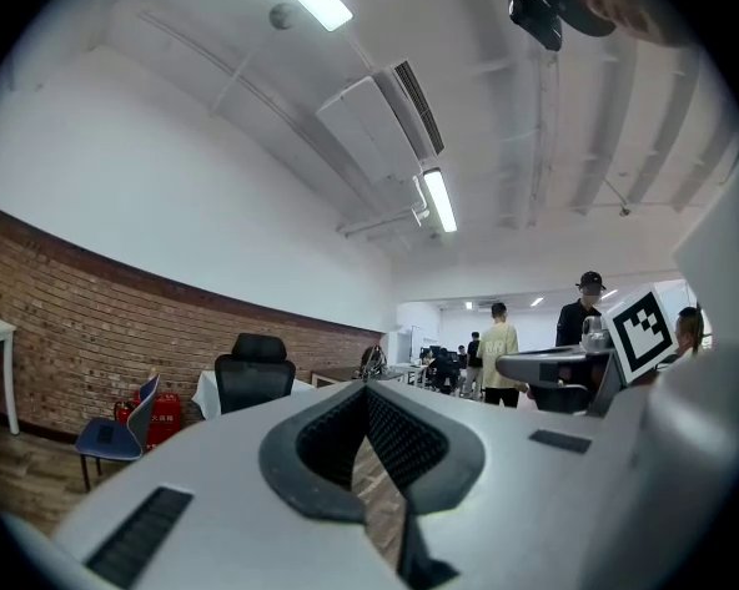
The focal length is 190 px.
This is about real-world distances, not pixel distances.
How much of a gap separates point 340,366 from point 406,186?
2.695 m

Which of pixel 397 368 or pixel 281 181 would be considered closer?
pixel 281 181

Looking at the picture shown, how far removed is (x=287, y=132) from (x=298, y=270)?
1.479 m

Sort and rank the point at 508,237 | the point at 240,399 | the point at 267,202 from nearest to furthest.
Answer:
the point at 240,399
the point at 267,202
the point at 508,237

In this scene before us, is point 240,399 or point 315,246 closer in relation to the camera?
point 240,399

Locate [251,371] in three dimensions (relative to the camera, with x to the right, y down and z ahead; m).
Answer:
(-0.720, 0.475, 0.993)

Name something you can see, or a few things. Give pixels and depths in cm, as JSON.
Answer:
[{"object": "chair", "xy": [255, 372], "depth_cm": 100.7}]

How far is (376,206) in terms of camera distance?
2597 mm

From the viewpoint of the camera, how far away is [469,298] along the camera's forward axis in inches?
129.27

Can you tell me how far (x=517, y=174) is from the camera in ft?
5.948

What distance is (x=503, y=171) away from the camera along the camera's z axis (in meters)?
1.838

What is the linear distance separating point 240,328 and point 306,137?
78.88 inches

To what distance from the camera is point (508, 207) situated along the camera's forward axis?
7.938 feet

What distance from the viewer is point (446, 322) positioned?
6861 millimetres

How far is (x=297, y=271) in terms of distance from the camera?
1993mm

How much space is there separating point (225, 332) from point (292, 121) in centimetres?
210.4

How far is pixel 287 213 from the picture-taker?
1.877 m

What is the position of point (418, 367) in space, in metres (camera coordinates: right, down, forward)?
(0.986, 1.442, 3.574)
